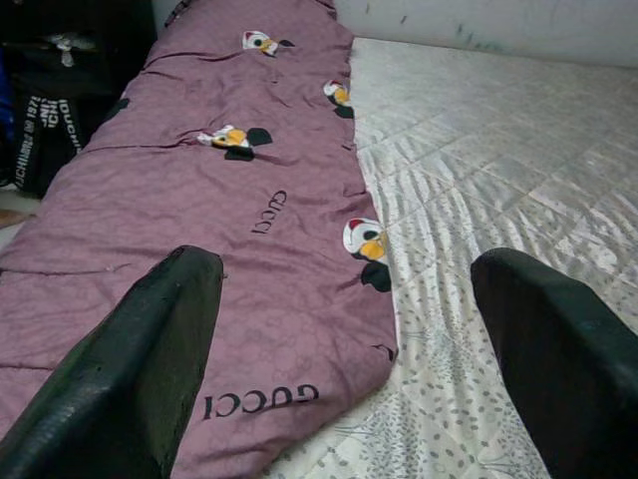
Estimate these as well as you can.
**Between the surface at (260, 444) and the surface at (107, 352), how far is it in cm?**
32.0

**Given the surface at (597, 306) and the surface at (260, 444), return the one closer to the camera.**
surface at (597, 306)

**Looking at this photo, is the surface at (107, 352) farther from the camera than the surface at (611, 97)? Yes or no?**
No.

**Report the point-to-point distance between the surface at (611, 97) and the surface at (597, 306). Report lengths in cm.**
140.1

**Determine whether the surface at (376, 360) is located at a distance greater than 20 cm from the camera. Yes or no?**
Yes.

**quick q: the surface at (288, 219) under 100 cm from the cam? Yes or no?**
Yes.

